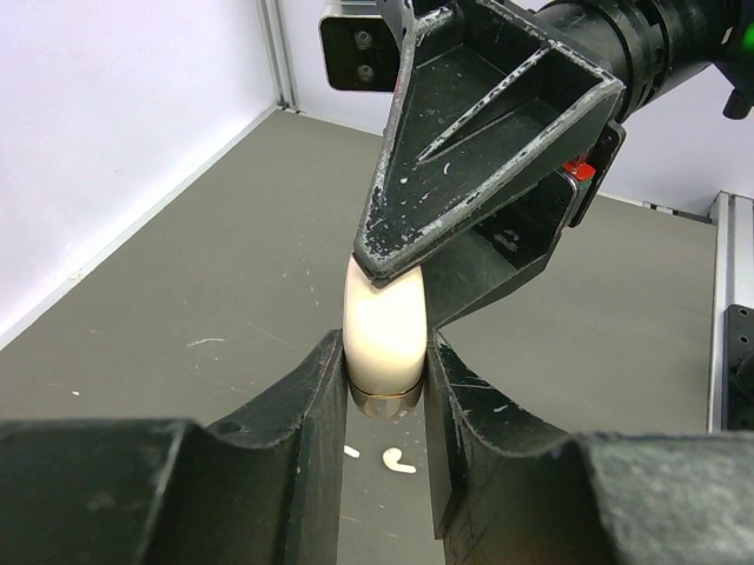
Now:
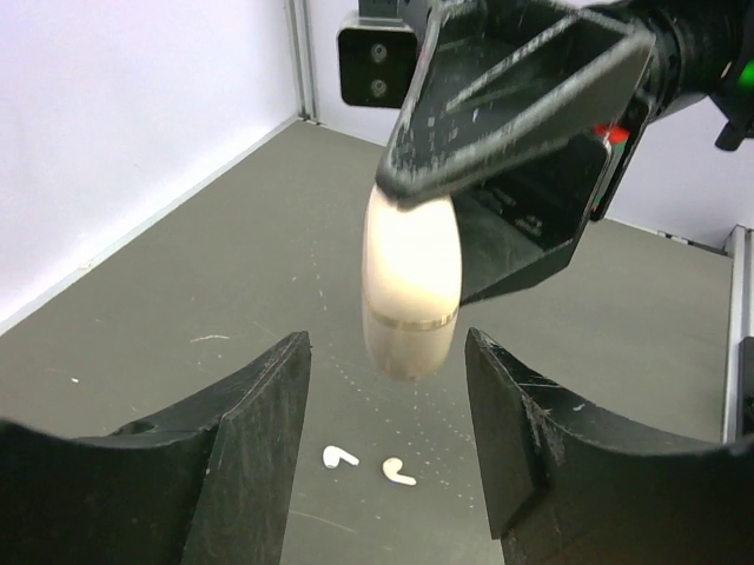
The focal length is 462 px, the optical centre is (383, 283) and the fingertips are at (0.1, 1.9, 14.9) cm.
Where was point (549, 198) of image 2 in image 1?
[525, 216]
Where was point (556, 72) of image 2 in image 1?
[530, 100]
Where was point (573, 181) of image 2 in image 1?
[546, 205]
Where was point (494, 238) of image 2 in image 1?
[472, 258]
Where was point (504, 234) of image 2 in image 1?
[482, 254]
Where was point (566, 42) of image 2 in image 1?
[538, 74]
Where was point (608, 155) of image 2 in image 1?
[575, 192]
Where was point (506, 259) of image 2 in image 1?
[482, 281]
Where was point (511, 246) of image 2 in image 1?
[488, 267]
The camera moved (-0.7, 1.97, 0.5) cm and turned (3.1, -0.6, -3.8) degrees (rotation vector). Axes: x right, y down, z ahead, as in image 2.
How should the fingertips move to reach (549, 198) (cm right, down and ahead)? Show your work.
In image 1: (525, 216)
Lens distortion: small
Corrected for the turn = (525, 216) rotated by (-3.1, 0.6, 3.8) degrees = (533, 251)
Parallax in y = 251 − 198 = 53 px
Pixels from centre = 251 − 283 = -32 px
Depth = (focal length × move down − pixels from centre × move ahead) / parallax = (462 × 1.97 − (-32) × 0.5) / 53 = (910.14 − (-16)) / 53 = 926.14 / 53 = 17.5 cm
Right of the camera = (x − centre x) × depth / focal length = (549 − 383) × 17.5 / 462 = 6.3 cm
Down from the camera = (y − centre y) × depth / focal length = (198 − 283) × 17.5 / 462 = -3.2 cm
From the fingertips = (right, down, depth) − fingertips = (6.3, -3.2, 17.5) − (0.1, 1.9, 14.9) = (6.2, -5.1, 2.6) cm
Between the fingers? no
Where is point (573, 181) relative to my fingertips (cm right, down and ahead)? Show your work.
In image 1: (546, 205)
Lens distortion: small
Corrected for the turn = (546, 205) rotated by (-3.1, 0.6, 3.8) degrees = (554, 241)
Parallax in y = 241 − 181 = 60 px
Pixels from centre = 241 − 283 = -42 px
Depth = (focal length × move down − pixels from centre × move ahead) / parallax = (462 × 1.97 − (-42) × 0.5) / 60 = (910.14 − (-21)) / 60 = 931.14 / 60 = 15.5 cm
Right of the camera = (x − centre x) × depth / focal length = (573 − 383) × 15.5 / 462 = 6.4 cm
Down from the camera = (y − centre y) × depth / focal length = (181 − 283) × 15.5 / 462 = -3.4 cm
From the fingertips = (right, down, depth) − fingertips = (6.4, -3.4, 15.5) − (0.1, 1.9, 14.9) = (6.3, -5.3, 0.6) cm
Between the fingers? no
